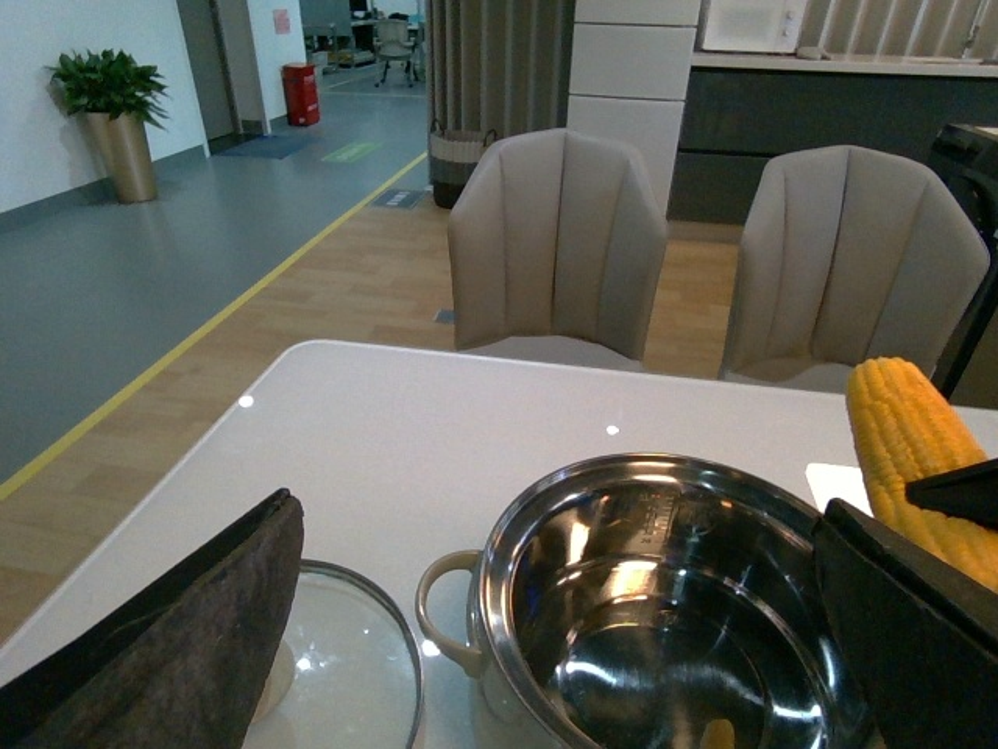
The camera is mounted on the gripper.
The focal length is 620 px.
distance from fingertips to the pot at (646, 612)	15 in
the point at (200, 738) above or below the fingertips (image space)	below
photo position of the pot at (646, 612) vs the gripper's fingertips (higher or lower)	lower
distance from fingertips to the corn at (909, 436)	9 in
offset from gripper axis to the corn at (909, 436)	6 in to the right, 3 in down
